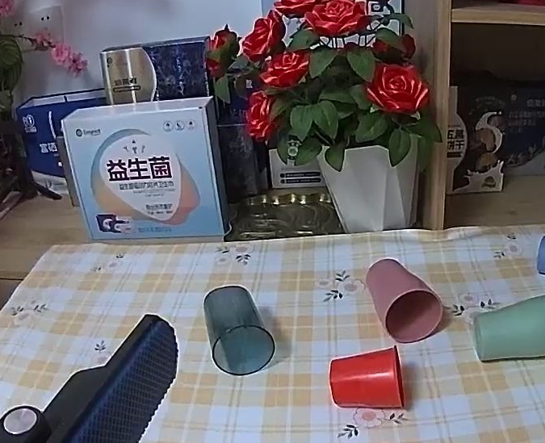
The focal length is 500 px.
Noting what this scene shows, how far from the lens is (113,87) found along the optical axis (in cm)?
90.2

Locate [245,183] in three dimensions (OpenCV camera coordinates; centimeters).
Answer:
(-5.6, -7.5, 100.3)

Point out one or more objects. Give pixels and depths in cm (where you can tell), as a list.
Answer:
- dark teal cup (236, 330)
- pink cup (403, 301)
- green cup (526, 327): 47.5 cm
- red cup (368, 377): 45.6 cm

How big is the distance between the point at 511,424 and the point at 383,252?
354 mm

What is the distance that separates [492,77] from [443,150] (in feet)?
1.070

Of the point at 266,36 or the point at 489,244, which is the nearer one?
the point at 266,36

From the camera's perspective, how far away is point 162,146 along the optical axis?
2.709ft

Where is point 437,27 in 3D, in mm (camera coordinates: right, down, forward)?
(219, -266, 615)

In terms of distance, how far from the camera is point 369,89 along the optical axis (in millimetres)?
603

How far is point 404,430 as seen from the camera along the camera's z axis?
1.471 ft

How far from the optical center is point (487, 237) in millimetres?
724

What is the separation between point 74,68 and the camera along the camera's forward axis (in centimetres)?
93.5

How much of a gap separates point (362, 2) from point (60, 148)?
78.9 centimetres

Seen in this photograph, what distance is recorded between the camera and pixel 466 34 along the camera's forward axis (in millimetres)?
925

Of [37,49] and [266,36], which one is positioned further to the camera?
[37,49]

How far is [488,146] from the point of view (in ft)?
2.924

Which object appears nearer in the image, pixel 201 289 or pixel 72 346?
pixel 72 346

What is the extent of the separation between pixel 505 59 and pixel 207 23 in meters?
0.644
